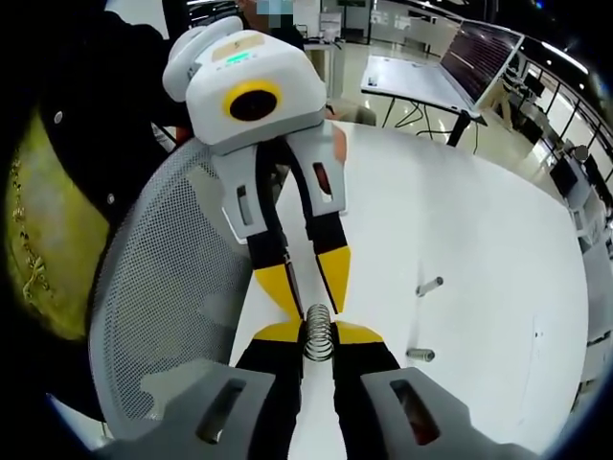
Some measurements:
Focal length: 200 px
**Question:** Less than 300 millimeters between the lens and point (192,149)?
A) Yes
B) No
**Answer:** A

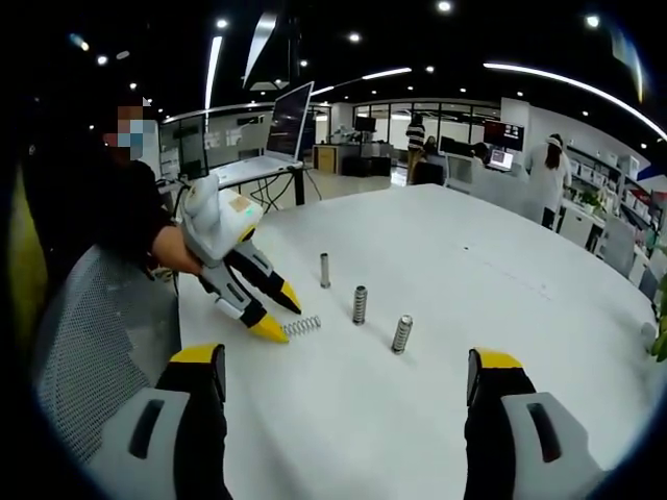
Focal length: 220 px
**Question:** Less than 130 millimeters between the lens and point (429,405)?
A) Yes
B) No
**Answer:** B

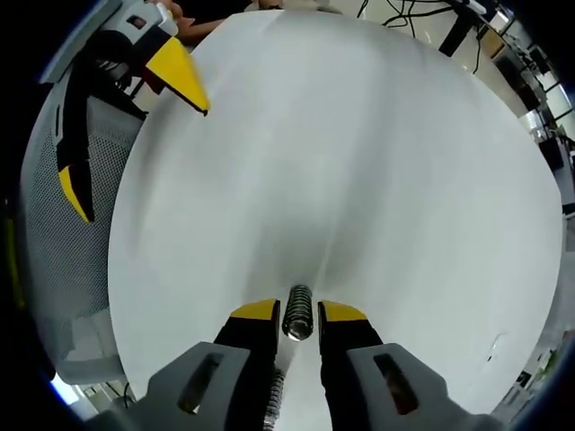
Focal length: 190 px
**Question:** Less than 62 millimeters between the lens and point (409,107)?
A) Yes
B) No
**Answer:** B

